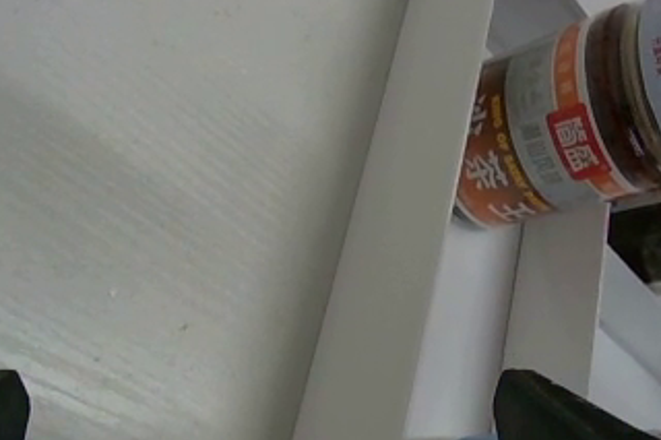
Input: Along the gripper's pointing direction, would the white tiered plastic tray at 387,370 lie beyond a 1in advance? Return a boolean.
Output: True
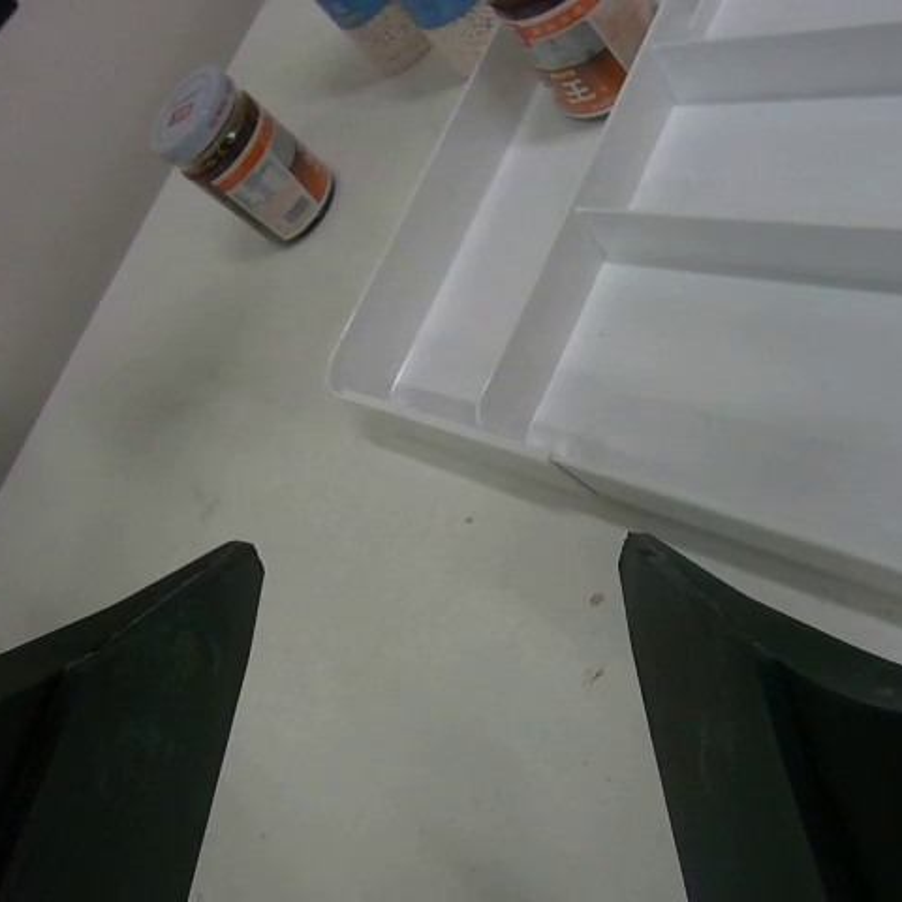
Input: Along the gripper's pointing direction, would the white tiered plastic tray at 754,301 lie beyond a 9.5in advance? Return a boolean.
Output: False
